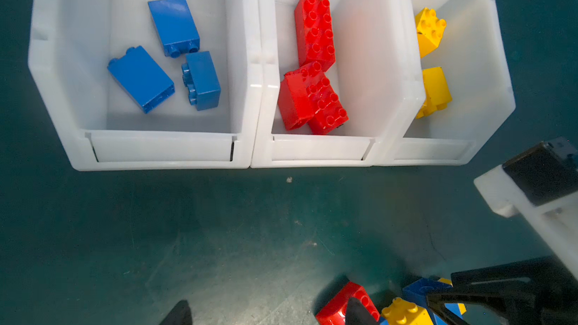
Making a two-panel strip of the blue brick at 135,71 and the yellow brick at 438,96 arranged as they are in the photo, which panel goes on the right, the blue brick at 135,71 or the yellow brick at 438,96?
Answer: the yellow brick
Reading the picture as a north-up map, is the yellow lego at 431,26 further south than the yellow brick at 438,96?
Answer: no
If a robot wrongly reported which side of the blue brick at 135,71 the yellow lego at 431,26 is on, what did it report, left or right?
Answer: left
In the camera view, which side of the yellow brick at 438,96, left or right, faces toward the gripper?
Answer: left
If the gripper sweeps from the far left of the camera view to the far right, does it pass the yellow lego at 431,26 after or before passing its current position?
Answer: after
